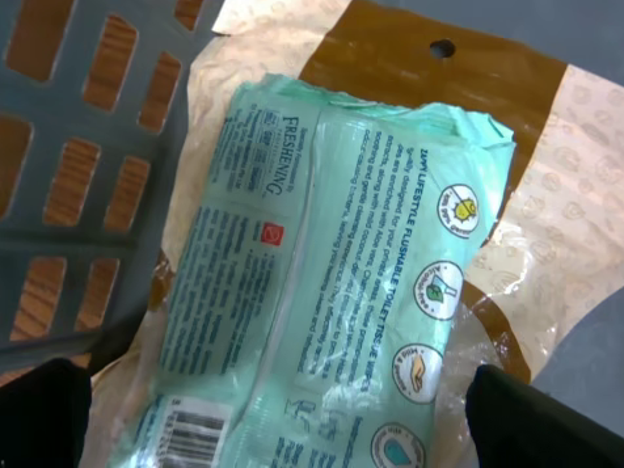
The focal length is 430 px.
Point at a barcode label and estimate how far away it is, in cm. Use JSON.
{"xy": [195, 426], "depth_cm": 10.1}
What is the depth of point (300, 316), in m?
0.101
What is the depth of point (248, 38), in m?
0.147
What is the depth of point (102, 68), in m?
0.122
